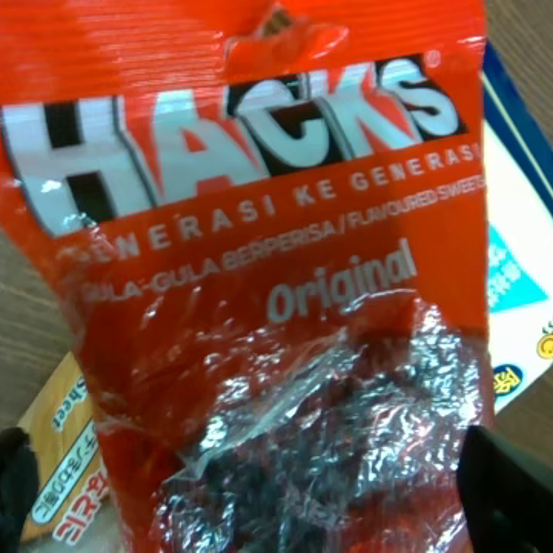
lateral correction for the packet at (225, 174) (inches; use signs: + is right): -0.1
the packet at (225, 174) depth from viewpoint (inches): 3.2
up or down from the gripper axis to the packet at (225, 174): up
